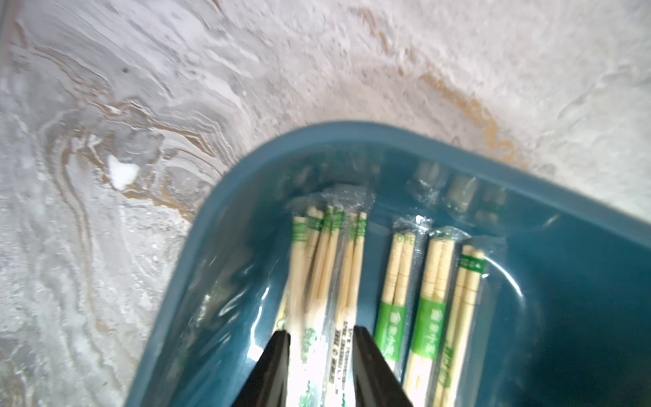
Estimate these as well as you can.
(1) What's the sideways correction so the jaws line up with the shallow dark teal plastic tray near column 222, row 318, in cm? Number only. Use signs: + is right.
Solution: -4.9
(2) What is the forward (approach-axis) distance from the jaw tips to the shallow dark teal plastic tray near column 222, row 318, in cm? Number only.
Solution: 1.7
